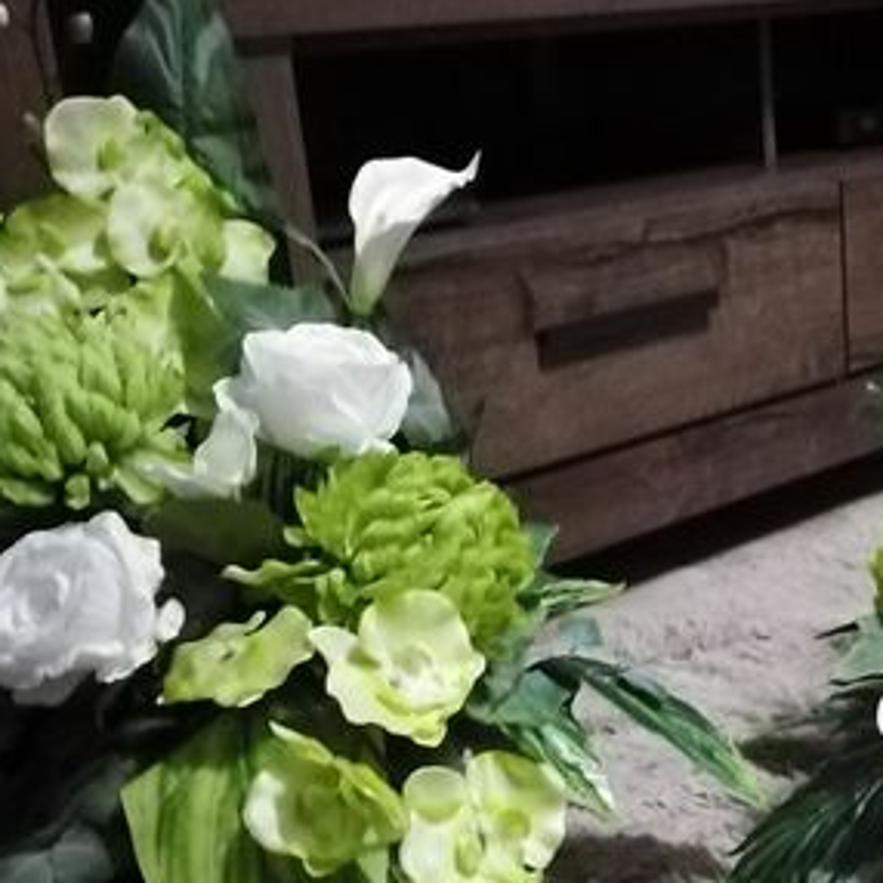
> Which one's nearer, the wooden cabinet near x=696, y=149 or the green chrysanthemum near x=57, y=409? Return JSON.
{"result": "green chrysanthemum"}
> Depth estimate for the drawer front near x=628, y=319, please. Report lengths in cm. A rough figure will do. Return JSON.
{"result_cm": 217}
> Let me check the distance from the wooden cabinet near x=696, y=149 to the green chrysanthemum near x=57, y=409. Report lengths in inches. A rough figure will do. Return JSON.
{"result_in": 46}
